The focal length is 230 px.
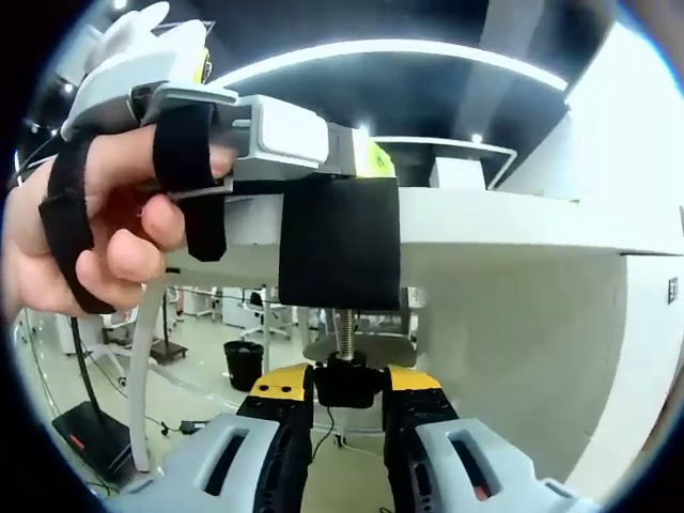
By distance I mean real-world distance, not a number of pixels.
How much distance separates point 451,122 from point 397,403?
11.011 ft

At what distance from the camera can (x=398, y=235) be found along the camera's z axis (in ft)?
0.282

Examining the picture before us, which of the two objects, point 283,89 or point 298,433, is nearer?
point 298,433

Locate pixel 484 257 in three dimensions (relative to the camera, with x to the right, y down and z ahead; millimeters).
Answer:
(79, 0, 119)

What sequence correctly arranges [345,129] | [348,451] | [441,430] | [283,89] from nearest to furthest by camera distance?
[441,430] < [345,129] < [348,451] < [283,89]

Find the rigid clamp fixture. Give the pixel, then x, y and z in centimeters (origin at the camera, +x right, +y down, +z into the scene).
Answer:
(339, 254), at (-0.5, -0.1, 8.8)

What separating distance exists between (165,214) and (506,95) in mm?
3176

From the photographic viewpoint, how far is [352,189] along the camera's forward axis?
0.298 ft

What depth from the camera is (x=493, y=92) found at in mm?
1741

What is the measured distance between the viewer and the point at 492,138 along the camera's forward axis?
101.59 inches

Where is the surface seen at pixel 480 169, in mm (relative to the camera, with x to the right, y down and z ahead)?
(1848, -1270, 2721)

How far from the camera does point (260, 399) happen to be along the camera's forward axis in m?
0.068

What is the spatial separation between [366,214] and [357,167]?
0.080 feet

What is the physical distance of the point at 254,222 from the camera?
0.326 feet

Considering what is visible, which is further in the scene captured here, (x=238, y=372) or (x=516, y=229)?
(x=238, y=372)

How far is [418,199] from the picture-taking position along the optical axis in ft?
0.294

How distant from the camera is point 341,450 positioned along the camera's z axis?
2.184 feet

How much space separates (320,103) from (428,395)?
312.5cm
